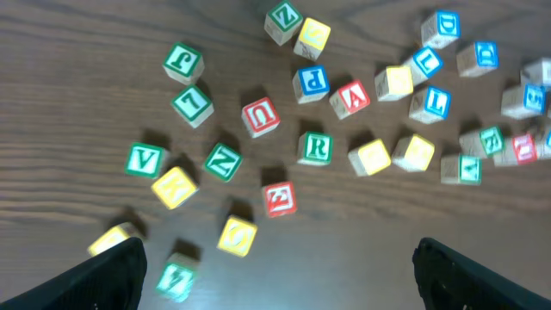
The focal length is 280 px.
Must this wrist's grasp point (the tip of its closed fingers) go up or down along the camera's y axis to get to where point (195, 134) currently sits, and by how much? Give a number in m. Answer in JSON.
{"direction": "up", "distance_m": 0.056}

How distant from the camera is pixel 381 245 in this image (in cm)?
32.5

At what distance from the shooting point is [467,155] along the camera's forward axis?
13.67 inches

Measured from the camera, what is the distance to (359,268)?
31.8 cm

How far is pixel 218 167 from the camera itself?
0.276 m

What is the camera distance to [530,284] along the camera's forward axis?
0.349 m

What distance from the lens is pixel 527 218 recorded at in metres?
0.358

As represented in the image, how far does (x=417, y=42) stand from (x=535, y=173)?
0.771 feet

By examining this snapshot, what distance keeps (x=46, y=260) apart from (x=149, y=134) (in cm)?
15.6

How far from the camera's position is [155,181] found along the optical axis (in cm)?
29.5

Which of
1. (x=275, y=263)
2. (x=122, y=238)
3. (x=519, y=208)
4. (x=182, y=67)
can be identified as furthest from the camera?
(x=519, y=208)

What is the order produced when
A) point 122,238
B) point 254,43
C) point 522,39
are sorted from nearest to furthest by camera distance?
point 122,238
point 254,43
point 522,39

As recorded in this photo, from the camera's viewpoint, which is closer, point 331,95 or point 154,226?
point 154,226

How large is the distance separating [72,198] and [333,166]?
27.8 cm

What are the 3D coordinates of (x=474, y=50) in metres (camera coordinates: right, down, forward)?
(0.241, -0.128, 0.339)

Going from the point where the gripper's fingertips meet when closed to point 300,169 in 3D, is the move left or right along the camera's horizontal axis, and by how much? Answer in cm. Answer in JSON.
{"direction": "right", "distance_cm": 2.8}

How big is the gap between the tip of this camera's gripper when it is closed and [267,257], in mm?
223

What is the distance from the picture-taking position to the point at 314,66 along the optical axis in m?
0.303

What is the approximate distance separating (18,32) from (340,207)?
39.3 centimetres

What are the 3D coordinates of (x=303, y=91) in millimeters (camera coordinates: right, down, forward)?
(28, -68, 298)

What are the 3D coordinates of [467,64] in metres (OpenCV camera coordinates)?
(0.240, -0.115, 0.349)

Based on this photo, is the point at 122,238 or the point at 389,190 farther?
the point at 389,190

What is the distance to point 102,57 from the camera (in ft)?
0.985

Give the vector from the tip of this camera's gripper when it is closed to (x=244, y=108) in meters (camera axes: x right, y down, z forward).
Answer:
(-0.033, -0.082, 0.192)

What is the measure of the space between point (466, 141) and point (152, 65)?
0.383 metres

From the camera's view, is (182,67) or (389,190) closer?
(182,67)

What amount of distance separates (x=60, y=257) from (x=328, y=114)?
31.7 cm
